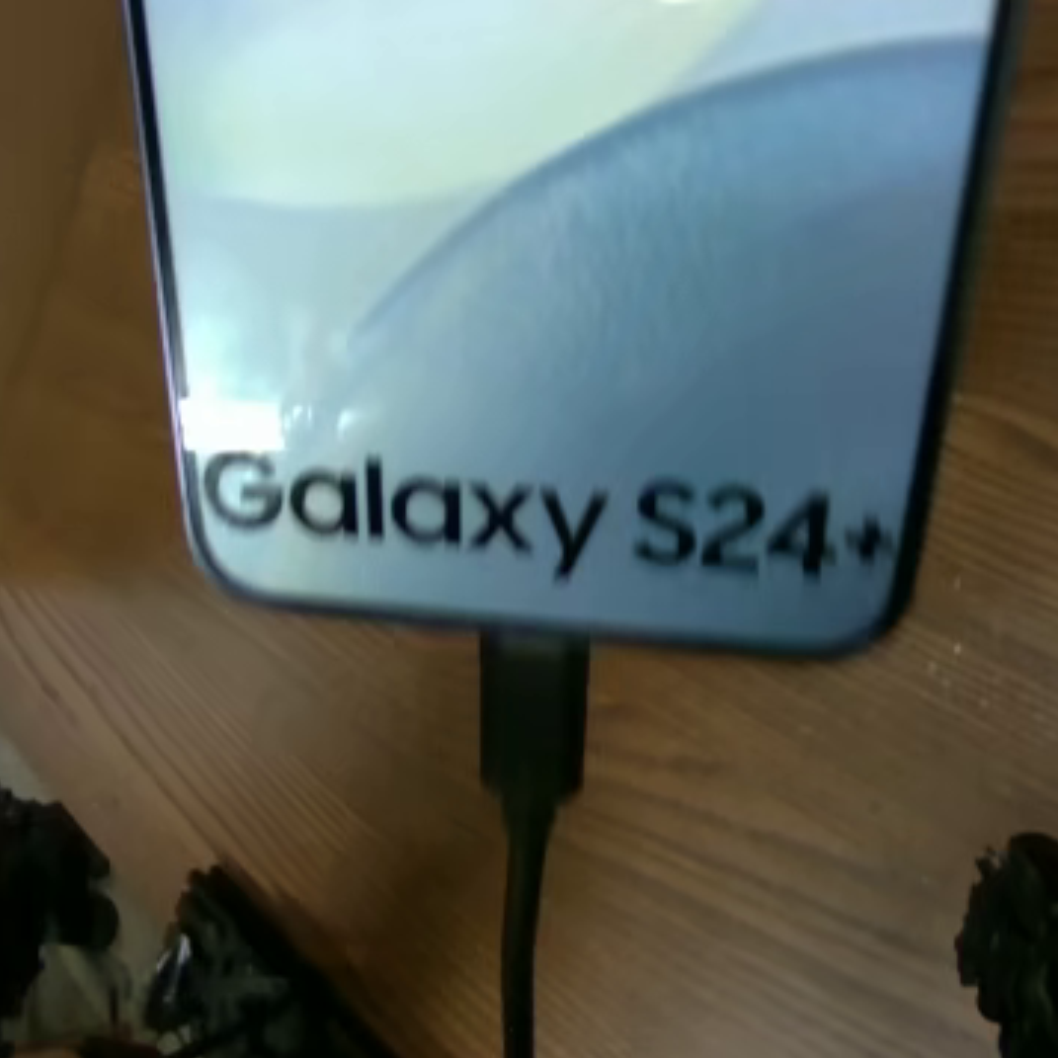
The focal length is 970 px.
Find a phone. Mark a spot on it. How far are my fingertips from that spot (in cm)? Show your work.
Where the fingertips would meet: at (525, 881), depth: about 9.5 cm
Phone: at (567, 223), depth: about 8.6 cm
Forward = object depth - fingertip depth = 8.6 - 9.5 = -0.9 cm
Right of the fingertips: about 0.4 cm
Down from the fingertips: about -6.2 cm
Distance = sqrt(forward^2 + right^2 + down^2) = sqrt((-0.9)^2 + 0.4^2 + (-6.2)^2) = 6.3 cm
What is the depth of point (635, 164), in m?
0.083
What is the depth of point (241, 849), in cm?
53.6
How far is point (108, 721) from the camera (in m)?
0.628
